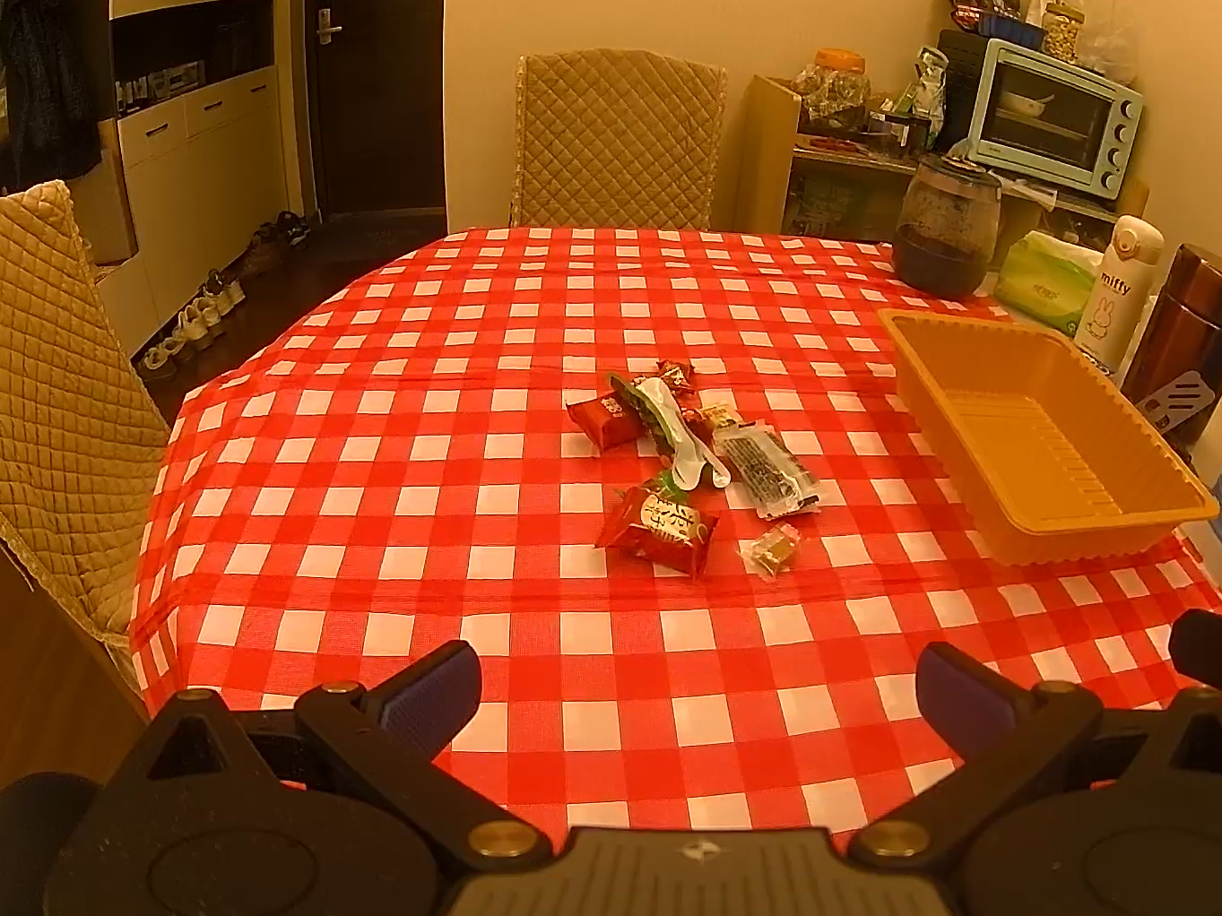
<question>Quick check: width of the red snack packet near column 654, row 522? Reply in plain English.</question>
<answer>I'd put it at 5.9 centimetres.</answer>
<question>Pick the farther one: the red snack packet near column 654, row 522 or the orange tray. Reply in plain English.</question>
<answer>The orange tray lies farther out.</answer>
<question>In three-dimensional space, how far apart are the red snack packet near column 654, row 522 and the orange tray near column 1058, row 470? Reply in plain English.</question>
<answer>roughly 36.1 centimetres</answer>
